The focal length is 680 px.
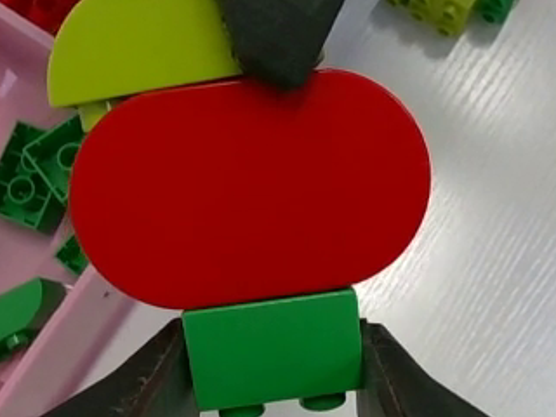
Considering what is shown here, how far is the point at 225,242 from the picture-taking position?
0.389ft

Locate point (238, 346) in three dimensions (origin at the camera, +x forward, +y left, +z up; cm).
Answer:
(12.5, 0.7, -2.6)

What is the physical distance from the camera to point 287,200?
11.7 centimetres

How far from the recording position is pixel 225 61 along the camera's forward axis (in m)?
0.111

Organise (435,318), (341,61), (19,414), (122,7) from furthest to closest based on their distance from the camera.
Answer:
(341,61), (435,318), (19,414), (122,7)

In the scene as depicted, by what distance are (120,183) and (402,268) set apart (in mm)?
240

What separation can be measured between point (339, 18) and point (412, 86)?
54mm

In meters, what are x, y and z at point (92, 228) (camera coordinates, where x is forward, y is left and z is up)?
(0.116, 0.031, -0.003)

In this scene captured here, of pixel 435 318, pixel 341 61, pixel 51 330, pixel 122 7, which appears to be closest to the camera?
pixel 122 7

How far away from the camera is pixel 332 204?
0.117m

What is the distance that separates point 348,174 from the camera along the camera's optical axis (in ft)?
0.380

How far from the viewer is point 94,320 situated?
31.0cm

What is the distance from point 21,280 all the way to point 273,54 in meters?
0.276

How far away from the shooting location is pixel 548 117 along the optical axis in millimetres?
348

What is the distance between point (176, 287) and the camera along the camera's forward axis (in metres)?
0.120

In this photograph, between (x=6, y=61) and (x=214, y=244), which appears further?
(x=6, y=61)

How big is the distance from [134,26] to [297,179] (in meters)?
0.036

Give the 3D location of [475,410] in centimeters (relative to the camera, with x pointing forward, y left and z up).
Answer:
(9.2, -2.7, -2.8)

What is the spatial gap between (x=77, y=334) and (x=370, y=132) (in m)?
0.219

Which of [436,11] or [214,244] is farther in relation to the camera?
[436,11]

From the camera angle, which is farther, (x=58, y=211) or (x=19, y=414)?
(x=58, y=211)

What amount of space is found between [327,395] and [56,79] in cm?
7.5

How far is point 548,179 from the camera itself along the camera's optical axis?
0.340 m
